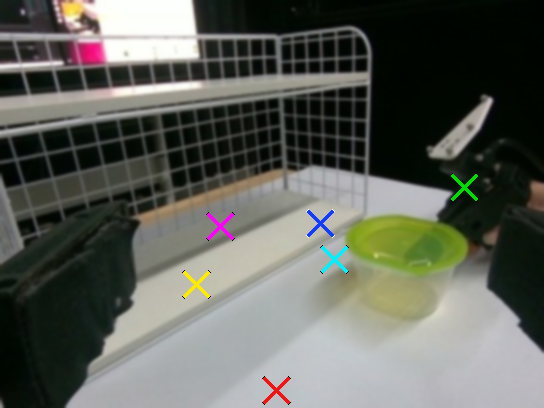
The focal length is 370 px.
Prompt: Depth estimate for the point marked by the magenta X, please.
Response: Around 49.4 cm.

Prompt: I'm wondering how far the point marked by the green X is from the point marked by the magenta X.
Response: Straight line: 29.6 cm.

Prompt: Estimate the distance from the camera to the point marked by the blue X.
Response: I'd say 49.1 cm.

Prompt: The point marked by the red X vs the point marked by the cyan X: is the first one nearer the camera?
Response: Yes.

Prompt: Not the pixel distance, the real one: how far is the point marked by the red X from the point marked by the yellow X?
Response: That's roughly 14.2 cm.

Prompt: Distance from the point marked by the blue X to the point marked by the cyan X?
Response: Approximately 7.2 cm.

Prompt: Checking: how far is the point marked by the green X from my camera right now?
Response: 37.3 cm.

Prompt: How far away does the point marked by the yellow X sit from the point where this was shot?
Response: Depth: 37.0 cm.

